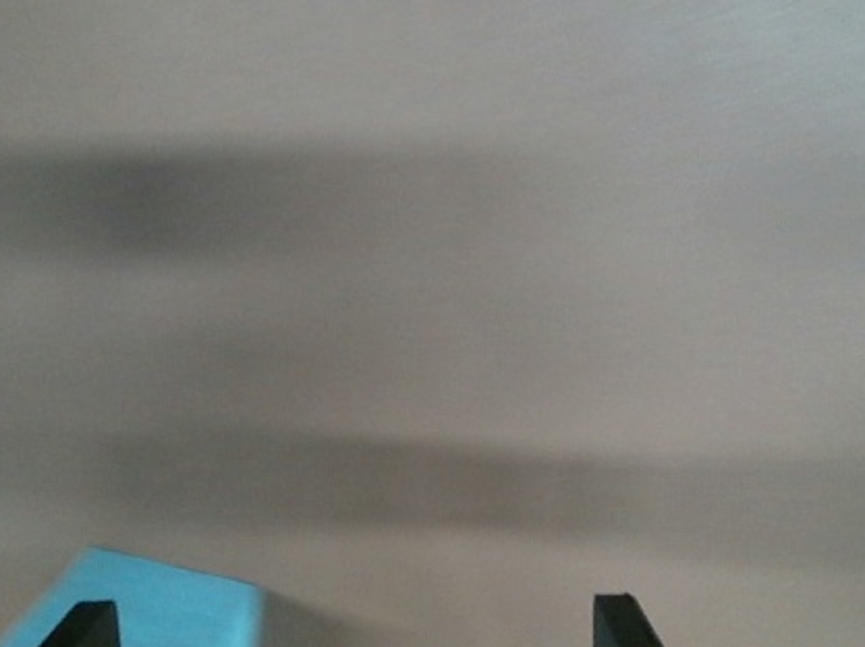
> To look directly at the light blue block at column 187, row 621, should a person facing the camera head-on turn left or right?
right
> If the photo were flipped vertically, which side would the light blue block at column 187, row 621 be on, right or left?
left
